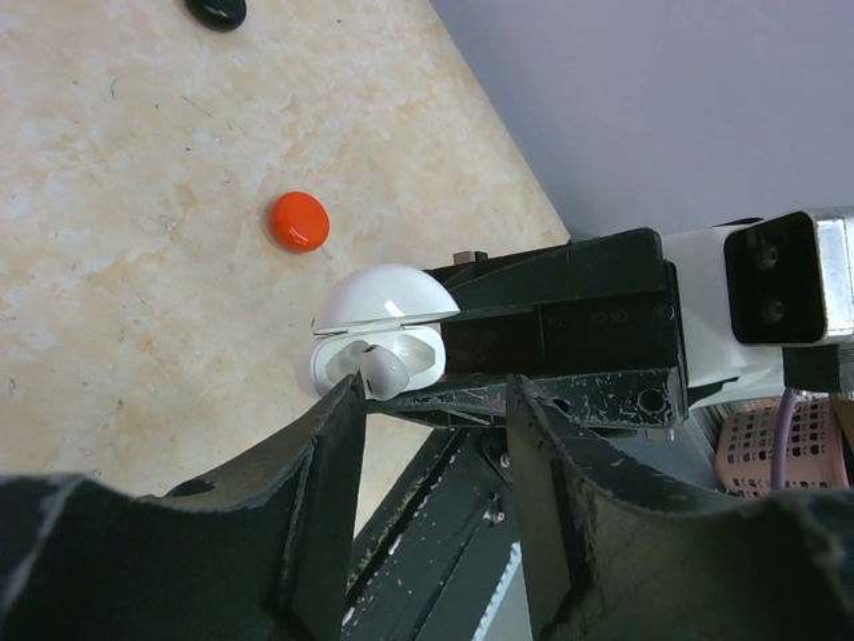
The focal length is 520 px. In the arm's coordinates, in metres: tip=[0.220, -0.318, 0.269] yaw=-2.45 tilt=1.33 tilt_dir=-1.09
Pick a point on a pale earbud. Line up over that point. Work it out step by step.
Pale earbud: at (383, 370)
Where the gripper would land: (402, 399)
Error right in the image ~ -0.010 m
Error up in the image ~ 0.007 m
Image right, in the arm's axes = (cos(yaw), sin(yaw)) = (cos(-2.45), sin(-2.45)) = (-0.770, -0.638)
Image up, in the arm's axes = (-sin(yaw), cos(yaw)) = (0.638, -0.770)
Move = error right * image right + error up * image up = -0.010 * (-0.770, -0.638) + 0.007 * (0.638, -0.770) = (0.012, 0.001) m
New position = tip + move = (0.220, -0.318) + (0.012, 0.001) = (0.232, -0.317) m
Distance to move = sqrt(0.012**2 + 0.001**2) = 0.012 m
Lined up before the move (within 0.02 m)? 0.012 < 0.02, so yes
